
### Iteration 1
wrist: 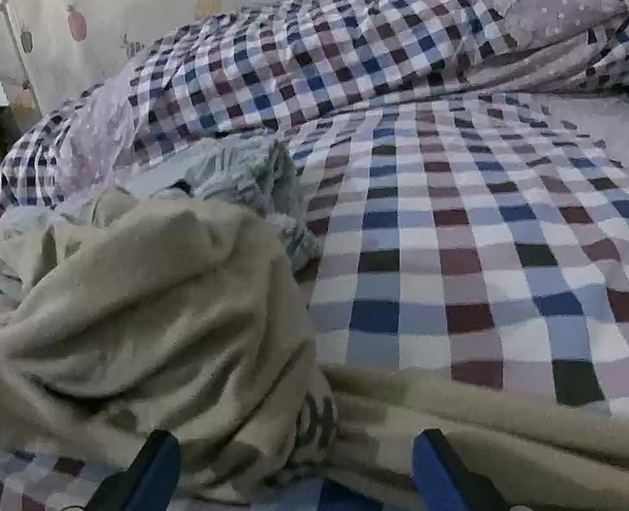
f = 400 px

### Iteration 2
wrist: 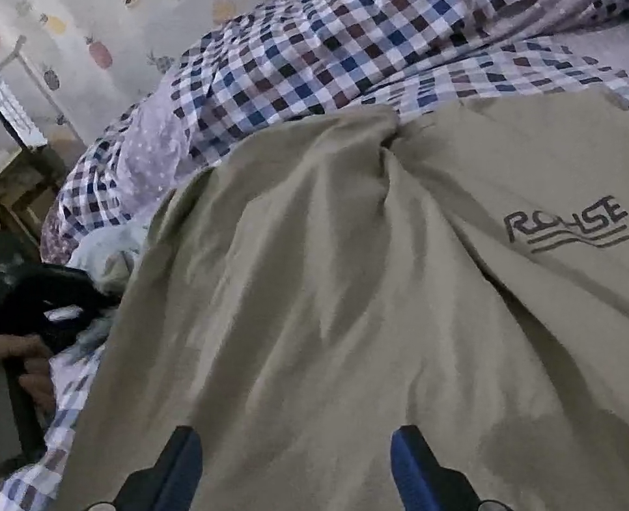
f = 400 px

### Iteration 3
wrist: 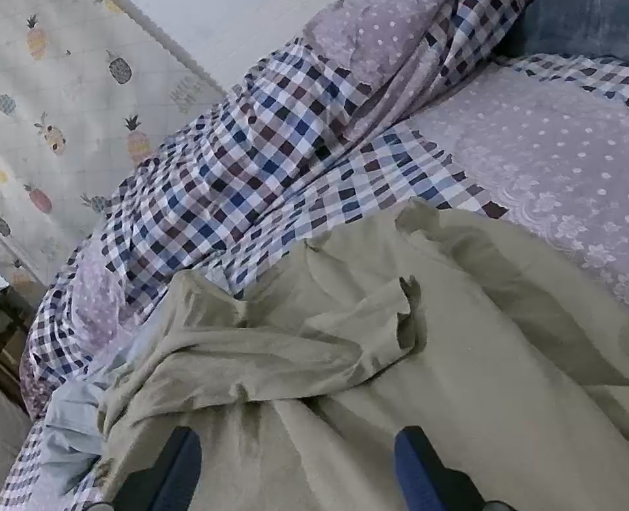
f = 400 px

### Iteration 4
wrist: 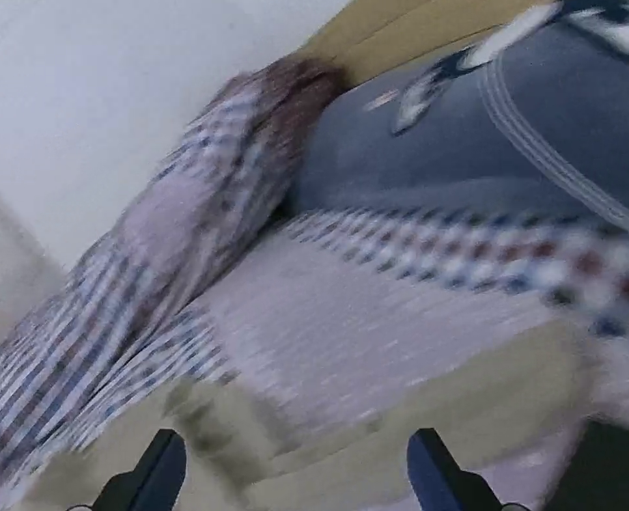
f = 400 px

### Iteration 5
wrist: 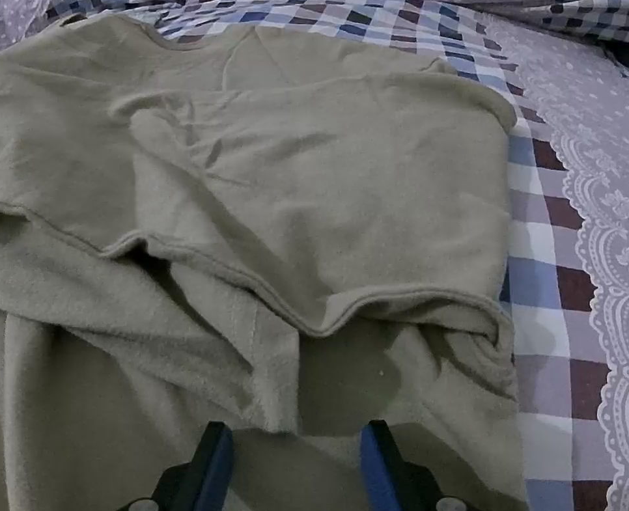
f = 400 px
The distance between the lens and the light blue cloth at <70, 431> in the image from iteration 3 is 50.7 cm.
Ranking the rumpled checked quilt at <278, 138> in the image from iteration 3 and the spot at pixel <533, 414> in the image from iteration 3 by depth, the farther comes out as the rumpled checked quilt at <278, 138> in the image from iteration 3.
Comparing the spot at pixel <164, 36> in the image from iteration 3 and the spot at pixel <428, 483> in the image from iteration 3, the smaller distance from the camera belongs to the spot at pixel <428, 483> in the image from iteration 3.
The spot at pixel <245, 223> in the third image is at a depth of 78.3 cm.
